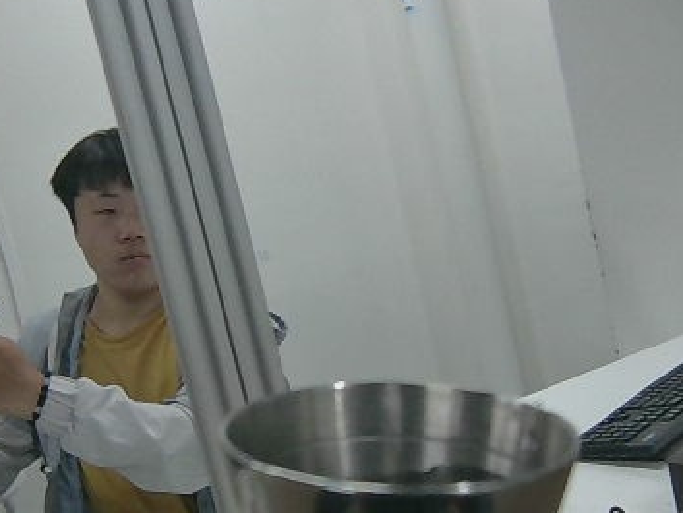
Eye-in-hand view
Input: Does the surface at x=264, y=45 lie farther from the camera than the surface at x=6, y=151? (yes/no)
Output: Yes.
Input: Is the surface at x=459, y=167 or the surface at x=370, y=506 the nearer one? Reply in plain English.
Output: The surface at x=370, y=506 sits closer.
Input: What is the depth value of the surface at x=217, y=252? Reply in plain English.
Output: Estimated at 0.58 m.
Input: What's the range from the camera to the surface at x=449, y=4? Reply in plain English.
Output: 2.63 m or so.
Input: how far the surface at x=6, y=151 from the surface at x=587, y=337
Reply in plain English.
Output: It comes to 1.65 m.
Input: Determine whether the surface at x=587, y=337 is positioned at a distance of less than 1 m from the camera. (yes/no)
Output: No.
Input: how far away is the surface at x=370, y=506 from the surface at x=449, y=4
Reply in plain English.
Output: Just about 2.59 m.
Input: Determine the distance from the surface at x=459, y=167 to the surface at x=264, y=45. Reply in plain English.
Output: I get 0.69 m.
